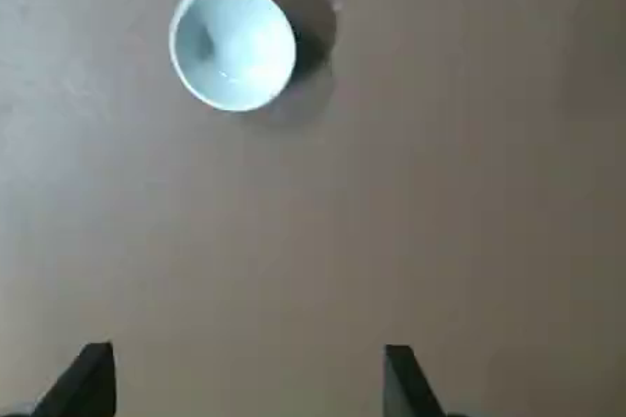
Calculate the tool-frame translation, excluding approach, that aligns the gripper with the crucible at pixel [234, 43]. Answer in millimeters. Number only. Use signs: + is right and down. [-18, -105]
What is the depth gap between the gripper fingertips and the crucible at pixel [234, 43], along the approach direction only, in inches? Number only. 5.9
